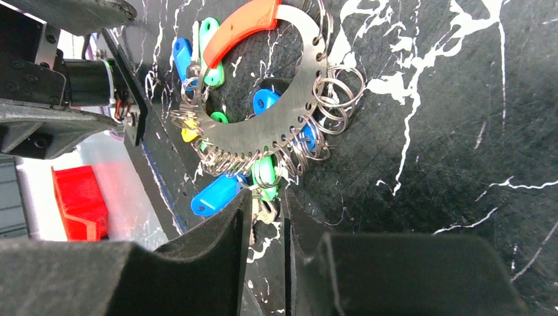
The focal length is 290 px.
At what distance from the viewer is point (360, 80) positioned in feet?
0.429

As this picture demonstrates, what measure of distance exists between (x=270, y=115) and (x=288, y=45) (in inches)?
1.59

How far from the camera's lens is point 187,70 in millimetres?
239

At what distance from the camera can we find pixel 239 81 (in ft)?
0.650

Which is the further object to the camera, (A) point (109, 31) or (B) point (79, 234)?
(B) point (79, 234)

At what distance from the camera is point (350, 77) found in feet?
0.441

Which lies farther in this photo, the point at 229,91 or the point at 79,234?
the point at 79,234

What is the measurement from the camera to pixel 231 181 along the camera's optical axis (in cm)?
20.6

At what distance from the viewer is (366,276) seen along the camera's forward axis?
31 mm

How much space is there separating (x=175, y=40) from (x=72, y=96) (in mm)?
194

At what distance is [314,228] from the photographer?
0.294 feet

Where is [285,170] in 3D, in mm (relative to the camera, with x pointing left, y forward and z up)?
(-4, 178, -6)

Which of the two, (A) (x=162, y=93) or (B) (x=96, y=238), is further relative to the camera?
(B) (x=96, y=238)

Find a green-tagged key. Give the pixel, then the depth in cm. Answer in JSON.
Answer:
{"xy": [264, 172], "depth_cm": 18.6}

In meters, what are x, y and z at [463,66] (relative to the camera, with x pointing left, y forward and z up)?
(-0.065, 0.100, 0.034)

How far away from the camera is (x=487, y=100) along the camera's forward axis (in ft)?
0.318

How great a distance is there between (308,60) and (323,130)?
36 mm

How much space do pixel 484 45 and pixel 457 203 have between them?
0.186 ft
